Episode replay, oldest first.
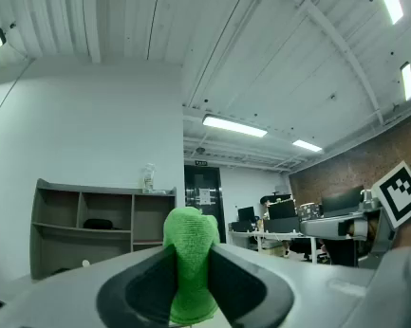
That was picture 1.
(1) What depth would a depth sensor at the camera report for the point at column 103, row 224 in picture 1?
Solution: 0.64 meters
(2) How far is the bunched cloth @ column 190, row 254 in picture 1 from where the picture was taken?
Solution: 0.09 meters
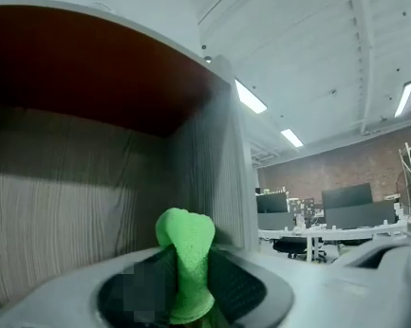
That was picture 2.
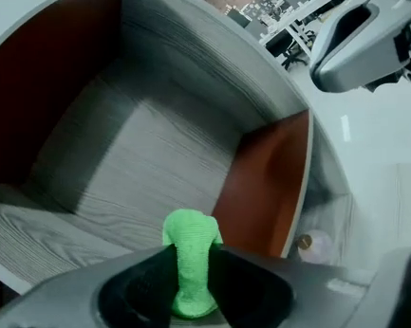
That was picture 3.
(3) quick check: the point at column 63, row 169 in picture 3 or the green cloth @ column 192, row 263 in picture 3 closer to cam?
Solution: The green cloth @ column 192, row 263 in picture 3
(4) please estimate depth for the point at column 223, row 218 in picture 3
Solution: 0.20 meters
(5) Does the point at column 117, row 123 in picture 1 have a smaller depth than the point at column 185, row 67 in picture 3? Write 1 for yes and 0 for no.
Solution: 0
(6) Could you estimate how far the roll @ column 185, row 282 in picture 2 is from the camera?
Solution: 0.08 meters
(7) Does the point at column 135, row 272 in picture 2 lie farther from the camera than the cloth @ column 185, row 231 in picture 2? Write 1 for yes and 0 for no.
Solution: 0
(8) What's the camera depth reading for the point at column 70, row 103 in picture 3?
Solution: 0.14 meters
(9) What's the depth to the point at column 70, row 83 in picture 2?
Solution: 0.09 meters
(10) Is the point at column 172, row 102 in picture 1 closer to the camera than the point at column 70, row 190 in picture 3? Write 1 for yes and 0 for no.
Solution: 0
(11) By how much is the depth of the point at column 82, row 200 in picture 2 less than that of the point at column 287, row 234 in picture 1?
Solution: 1.89 meters
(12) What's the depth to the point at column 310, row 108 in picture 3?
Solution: 0.17 meters
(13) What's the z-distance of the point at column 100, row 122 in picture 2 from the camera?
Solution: 0.16 meters
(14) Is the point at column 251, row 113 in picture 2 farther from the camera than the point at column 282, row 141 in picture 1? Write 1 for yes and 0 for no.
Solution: 0
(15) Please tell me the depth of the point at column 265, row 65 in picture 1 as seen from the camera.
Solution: 1.71 meters
